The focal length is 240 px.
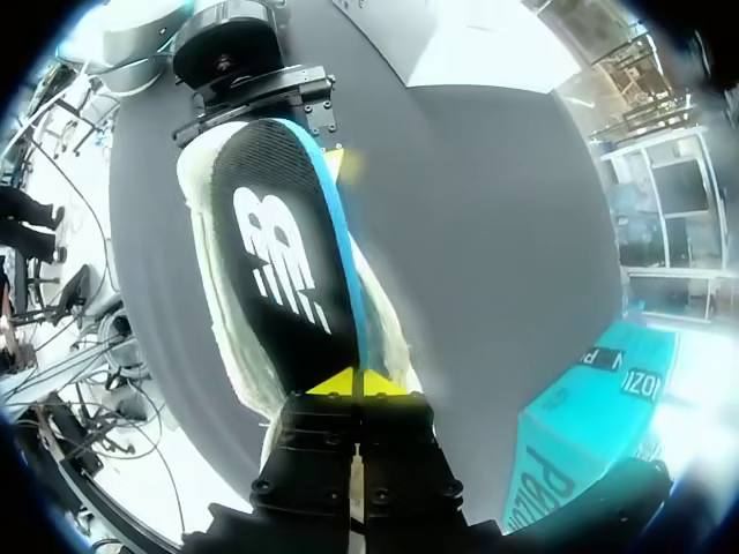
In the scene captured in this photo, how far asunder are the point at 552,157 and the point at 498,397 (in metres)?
0.317

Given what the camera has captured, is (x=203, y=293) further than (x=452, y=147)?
No

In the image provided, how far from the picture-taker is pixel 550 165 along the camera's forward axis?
223mm

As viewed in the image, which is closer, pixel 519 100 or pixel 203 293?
pixel 203 293

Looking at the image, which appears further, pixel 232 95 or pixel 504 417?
pixel 504 417

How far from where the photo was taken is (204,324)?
177mm

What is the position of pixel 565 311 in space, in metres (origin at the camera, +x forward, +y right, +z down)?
(0.232, 0.263, 0.041)

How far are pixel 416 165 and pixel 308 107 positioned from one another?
10.5 centimetres

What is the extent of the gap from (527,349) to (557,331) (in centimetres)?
6.2

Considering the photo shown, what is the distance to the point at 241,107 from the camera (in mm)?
136

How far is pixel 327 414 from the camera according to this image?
0.076 metres

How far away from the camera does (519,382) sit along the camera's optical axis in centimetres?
22.3

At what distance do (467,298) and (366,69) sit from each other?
0.843 ft

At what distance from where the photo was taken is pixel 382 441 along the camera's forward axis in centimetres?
6.6

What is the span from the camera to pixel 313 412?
7.7cm

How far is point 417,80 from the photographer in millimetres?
183

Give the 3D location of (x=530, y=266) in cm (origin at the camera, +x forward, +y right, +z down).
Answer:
(21.9, 18.3, -1.5)

